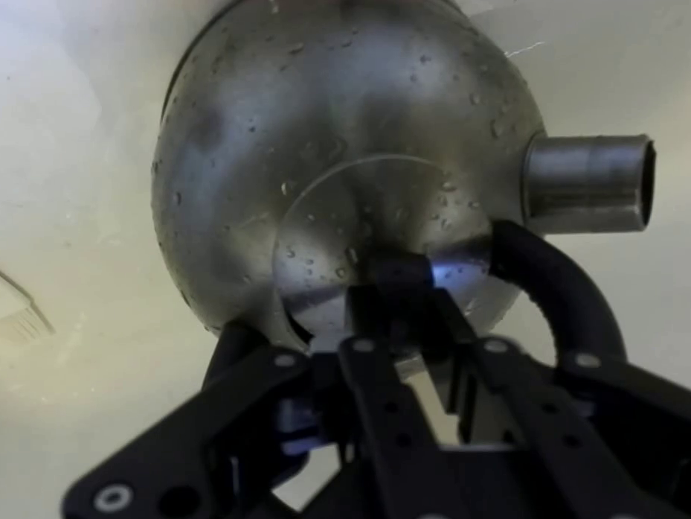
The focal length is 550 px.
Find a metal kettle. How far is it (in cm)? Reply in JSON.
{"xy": [353, 142], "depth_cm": 16.9}
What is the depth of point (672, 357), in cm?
44.2
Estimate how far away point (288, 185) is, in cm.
17.4
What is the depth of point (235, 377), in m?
0.113
